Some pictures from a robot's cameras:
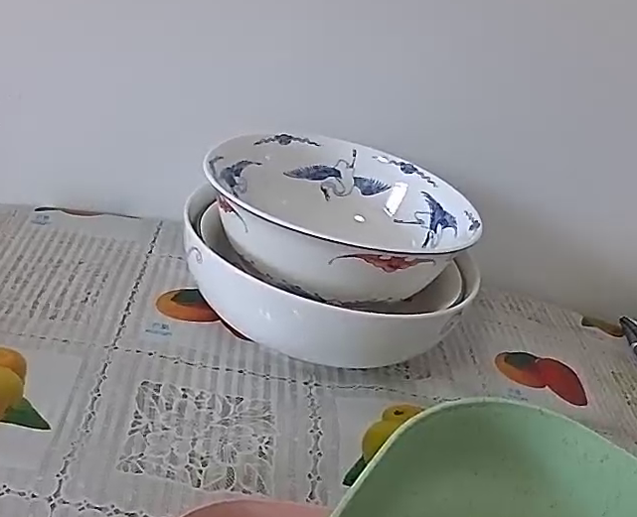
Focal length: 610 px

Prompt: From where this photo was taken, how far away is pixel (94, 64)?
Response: 0.451 m

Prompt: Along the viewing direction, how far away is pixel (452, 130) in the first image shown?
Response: 0.499 m

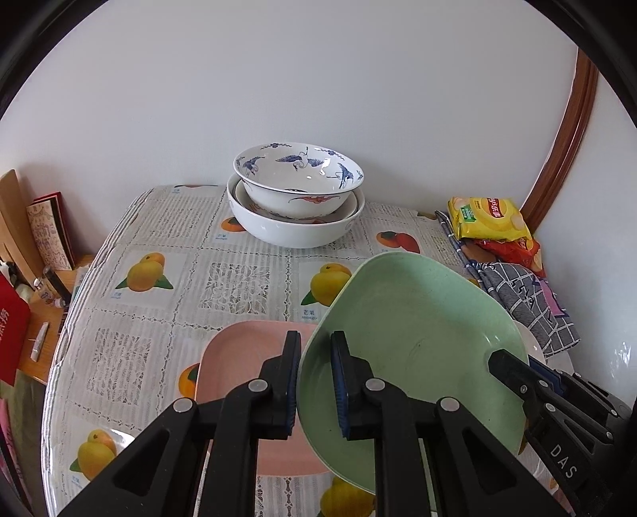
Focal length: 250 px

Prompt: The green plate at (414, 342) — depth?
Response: 0.144 m

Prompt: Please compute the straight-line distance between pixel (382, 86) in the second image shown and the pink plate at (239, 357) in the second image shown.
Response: 0.460 m

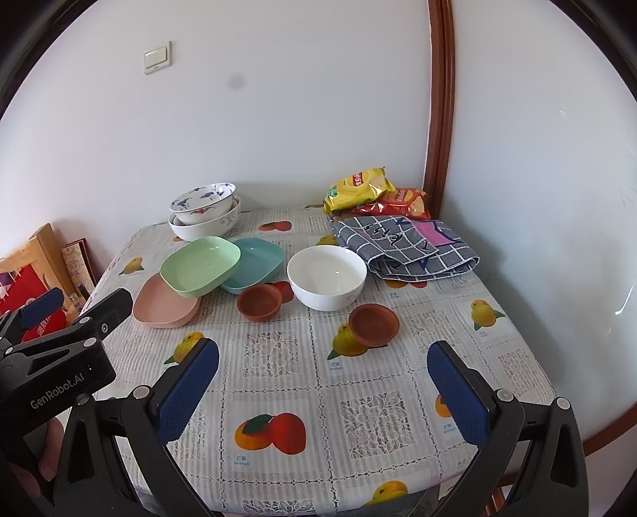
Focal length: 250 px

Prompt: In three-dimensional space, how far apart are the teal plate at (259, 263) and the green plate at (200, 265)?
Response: 0.118 m

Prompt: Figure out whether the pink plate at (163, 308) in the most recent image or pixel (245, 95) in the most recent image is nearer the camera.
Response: the pink plate at (163, 308) in the most recent image

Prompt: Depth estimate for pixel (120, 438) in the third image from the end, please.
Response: 0.293 m

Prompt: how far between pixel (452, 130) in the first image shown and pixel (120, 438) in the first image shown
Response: 0.358 m

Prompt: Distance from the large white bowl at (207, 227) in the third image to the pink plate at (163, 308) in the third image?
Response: 0.211 m

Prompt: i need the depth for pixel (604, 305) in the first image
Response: 0.579 m

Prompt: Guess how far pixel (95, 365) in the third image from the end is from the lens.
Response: 0.335 m

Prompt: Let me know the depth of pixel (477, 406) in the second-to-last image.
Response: 0.119 m

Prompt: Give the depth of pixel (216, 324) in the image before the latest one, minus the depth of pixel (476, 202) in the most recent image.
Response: -0.318 m

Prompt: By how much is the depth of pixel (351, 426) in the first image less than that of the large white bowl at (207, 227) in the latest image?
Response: 0.166 m

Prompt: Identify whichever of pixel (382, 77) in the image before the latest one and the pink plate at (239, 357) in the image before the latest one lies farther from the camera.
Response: pixel (382, 77) in the image before the latest one

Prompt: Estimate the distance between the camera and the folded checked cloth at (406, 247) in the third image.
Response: 0.480 m

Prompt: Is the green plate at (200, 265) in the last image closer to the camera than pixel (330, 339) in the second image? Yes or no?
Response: no

